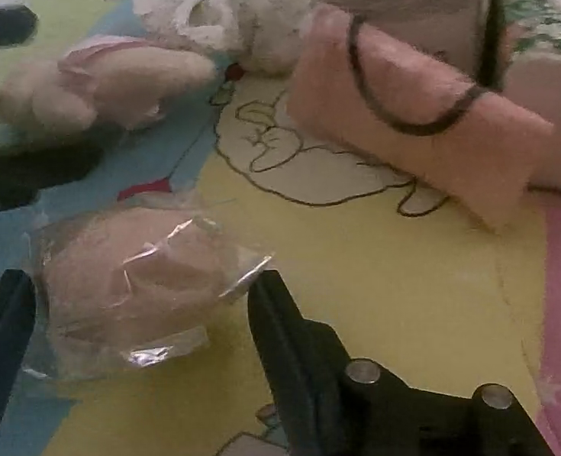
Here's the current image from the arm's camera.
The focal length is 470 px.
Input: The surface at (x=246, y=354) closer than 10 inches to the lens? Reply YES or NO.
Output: YES
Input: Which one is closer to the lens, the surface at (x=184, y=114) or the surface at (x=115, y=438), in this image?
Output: the surface at (x=115, y=438)
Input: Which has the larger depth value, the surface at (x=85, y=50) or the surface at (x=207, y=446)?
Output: the surface at (x=85, y=50)
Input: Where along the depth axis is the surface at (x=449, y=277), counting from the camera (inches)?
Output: 5.5 inches
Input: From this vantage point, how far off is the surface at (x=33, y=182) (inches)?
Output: 4.8 inches
